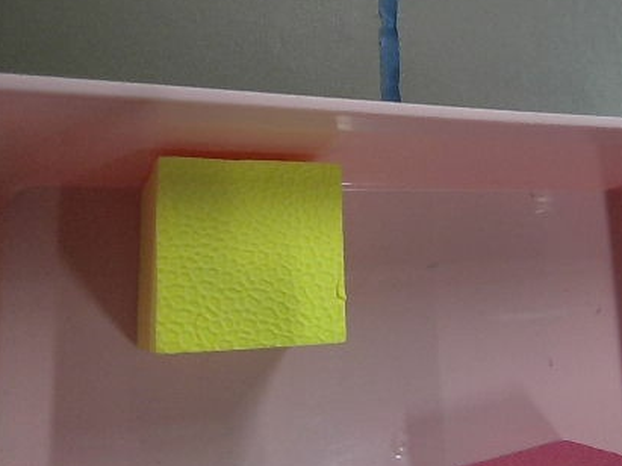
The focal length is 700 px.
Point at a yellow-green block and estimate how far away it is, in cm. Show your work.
Pixel: (242, 253)
Opposite edges: (242, 159), (242, 350)
Size in the image = 350 - 159 = 191 px
Real size: about 6.2 cm
Distance = focal length * real size / size in the image = 700 * 6.2 / 191 = 22.7 cm
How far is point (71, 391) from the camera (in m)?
0.254
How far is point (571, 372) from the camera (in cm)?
34.4
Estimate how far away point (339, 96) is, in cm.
32.2
